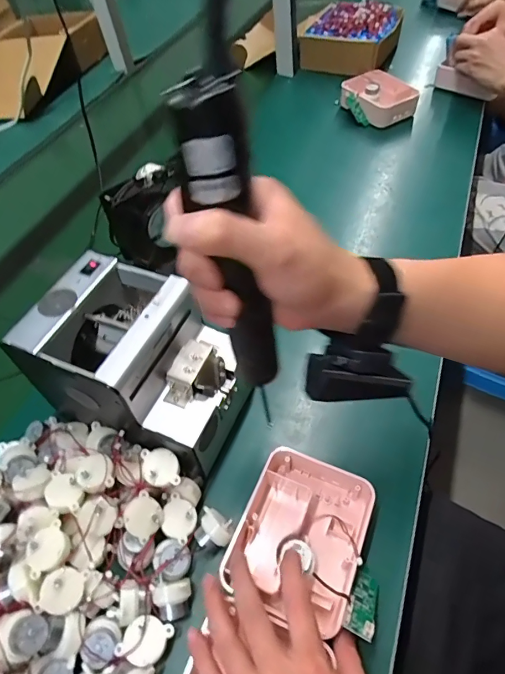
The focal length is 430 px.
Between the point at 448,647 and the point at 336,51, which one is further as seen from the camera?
the point at 336,51

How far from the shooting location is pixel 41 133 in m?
1.01

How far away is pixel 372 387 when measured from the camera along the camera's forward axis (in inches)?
11.74

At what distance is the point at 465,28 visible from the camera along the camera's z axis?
83.4 centimetres

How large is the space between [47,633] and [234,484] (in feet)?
0.88

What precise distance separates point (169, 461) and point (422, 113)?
2.752ft

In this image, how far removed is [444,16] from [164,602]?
4.502 feet

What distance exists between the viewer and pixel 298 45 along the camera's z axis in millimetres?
931

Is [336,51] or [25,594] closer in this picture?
[25,594]

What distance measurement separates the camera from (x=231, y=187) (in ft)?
0.72

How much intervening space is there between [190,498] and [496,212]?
81.2 centimetres

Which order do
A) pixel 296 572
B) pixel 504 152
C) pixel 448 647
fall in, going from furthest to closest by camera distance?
pixel 504 152, pixel 448 647, pixel 296 572

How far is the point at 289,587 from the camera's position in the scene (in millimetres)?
306

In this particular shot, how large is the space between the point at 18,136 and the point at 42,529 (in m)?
0.96

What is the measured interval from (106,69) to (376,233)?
0.90 meters

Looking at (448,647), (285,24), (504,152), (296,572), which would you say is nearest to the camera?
(296,572)

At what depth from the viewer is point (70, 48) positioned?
3.297 feet

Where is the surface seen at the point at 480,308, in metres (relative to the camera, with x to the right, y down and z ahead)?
(0.174, -0.022, 0.330)

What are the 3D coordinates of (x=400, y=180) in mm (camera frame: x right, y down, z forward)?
(241, -254, 706)

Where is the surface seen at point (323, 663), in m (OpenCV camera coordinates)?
(0.045, 0.206, 0.273)

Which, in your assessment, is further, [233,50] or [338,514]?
[233,50]

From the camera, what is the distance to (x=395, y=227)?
0.66m

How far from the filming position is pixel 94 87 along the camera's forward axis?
1.13 m
